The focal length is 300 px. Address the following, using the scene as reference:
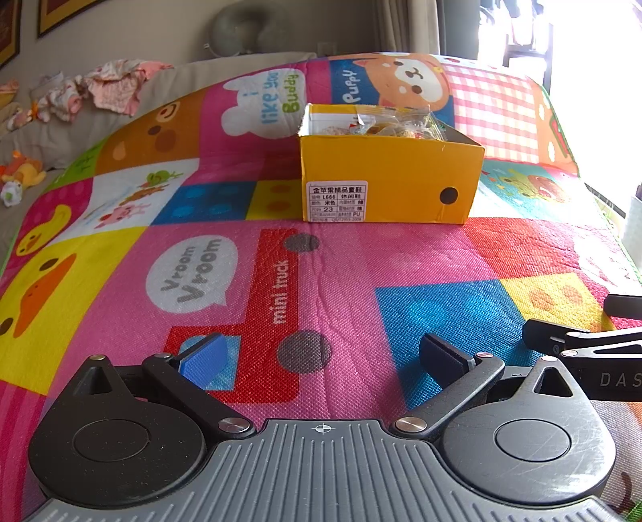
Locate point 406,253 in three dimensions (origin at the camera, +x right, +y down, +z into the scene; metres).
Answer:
(0.062, -0.011, 0.227)

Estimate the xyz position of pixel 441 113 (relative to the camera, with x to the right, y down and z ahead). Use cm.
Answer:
(18.7, -24.8, 41.9)

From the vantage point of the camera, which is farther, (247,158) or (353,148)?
(247,158)

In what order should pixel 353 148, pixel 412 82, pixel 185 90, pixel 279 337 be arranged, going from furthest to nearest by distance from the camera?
pixel 185 90 > pixel 412 82 > pixel 353 148 > pixel 279 337

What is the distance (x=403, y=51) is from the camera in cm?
74.8

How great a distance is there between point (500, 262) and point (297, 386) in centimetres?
18.6

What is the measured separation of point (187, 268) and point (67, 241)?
0.641 feet

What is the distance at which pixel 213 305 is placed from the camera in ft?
0.59

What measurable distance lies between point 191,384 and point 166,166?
429mm

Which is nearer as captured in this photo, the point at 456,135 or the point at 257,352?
the point at 257,352

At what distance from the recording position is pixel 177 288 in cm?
19.2

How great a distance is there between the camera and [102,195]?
382 millimetres

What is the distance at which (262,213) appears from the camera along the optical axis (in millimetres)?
278

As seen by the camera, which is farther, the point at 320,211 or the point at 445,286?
the point at 320,211

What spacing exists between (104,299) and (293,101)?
0.37 metres

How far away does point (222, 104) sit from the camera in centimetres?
40.1

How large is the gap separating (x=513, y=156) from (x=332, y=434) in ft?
1.90

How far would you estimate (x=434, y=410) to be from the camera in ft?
0.22

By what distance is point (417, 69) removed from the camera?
412 millimetres

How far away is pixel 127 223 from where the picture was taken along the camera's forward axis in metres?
0.27

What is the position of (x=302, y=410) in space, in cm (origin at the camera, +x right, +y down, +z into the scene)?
(-1.0, 6.5, 12.7)

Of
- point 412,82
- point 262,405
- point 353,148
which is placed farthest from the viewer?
point 412,82

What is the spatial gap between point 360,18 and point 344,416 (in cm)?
138.0
